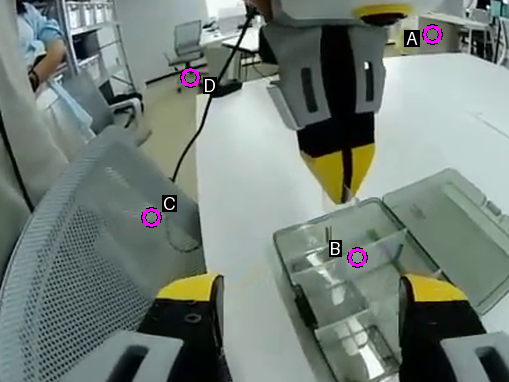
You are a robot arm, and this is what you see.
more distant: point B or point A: point A
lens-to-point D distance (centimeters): 395
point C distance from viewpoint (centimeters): 30
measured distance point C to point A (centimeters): 435
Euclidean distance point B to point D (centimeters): 435
